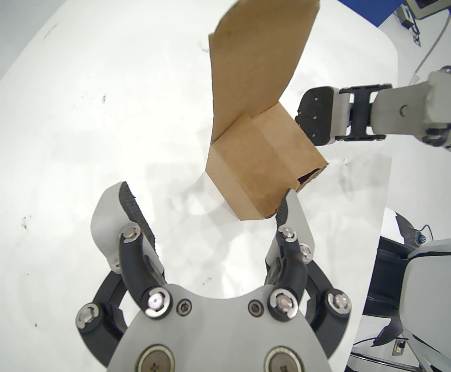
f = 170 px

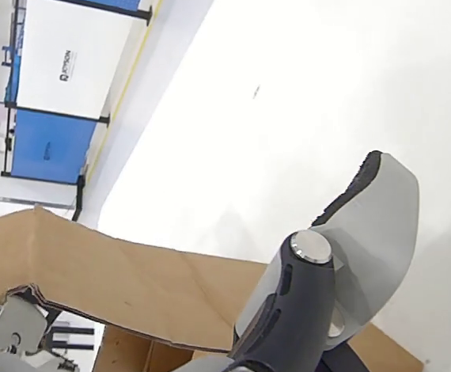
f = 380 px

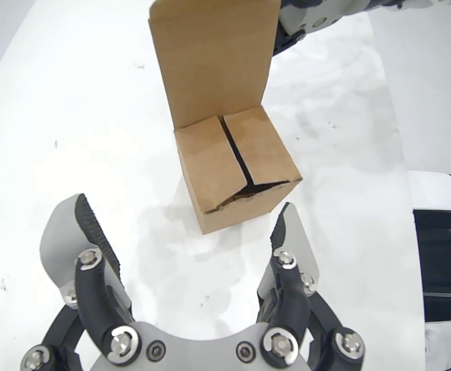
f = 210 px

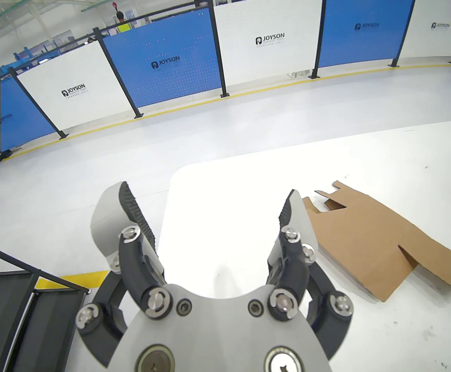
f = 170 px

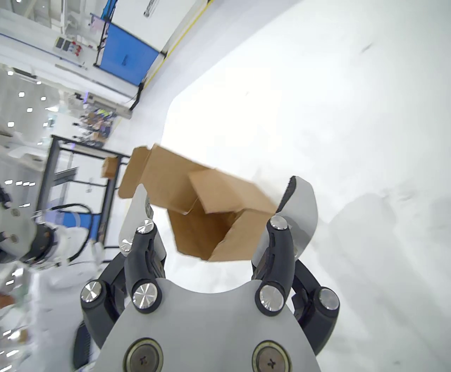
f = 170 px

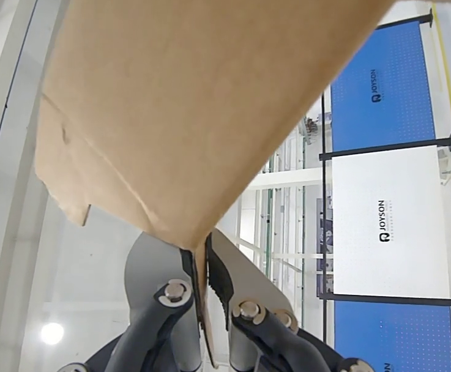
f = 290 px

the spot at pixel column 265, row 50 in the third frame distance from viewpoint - 14.9 centimetres.
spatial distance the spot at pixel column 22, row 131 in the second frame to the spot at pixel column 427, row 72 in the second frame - 374.8 centimetres.
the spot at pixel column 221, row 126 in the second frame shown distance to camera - 34.4 centimetres.
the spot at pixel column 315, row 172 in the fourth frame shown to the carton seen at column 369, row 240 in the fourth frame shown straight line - 16.7 centimetres.
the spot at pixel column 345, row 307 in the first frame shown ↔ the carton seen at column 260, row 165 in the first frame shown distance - 9.9 centimetres.
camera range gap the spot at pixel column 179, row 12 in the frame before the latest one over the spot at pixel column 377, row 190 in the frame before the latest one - 206.0 centimetres.
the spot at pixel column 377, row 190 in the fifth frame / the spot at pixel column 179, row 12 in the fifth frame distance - 323.6 centimetres.
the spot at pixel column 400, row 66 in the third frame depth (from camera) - 127.7 centimetres.
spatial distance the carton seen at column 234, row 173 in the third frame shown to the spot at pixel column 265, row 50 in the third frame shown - 8.4 centimetres.
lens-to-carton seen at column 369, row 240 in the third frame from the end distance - 25.0 centimetres.
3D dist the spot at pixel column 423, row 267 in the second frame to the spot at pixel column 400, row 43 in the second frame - 10.0 centimetres.
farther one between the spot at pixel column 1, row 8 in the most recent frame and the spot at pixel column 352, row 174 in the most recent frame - The spot at pixel column 1, row 8 in the most recent frame.
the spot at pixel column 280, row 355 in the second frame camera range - 6.9 centimetres.
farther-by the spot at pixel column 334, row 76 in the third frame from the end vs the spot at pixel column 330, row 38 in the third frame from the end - 34.8 centimetres.
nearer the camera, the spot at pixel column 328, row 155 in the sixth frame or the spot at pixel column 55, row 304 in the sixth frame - The spot at pixel column 328, row 155 in the sixth frame.
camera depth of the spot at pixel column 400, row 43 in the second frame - 19.1 centimetres.
